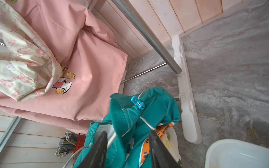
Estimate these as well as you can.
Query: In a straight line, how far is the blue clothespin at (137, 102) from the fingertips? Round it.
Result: about 0.09m
